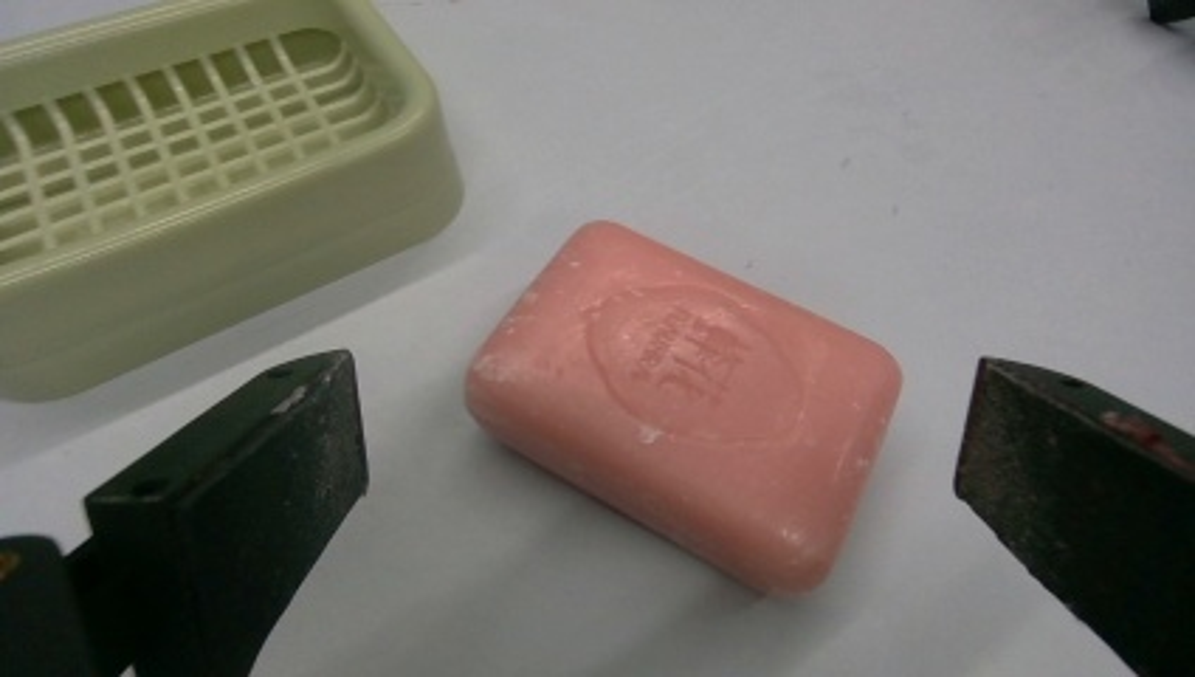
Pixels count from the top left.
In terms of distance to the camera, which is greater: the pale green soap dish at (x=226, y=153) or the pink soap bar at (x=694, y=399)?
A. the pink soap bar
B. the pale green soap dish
B.
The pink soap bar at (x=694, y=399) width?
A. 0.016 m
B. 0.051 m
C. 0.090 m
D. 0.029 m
B.
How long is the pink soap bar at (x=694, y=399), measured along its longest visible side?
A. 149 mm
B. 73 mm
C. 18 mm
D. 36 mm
B.
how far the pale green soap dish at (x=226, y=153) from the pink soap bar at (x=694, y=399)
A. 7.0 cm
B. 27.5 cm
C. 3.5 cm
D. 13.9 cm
D.
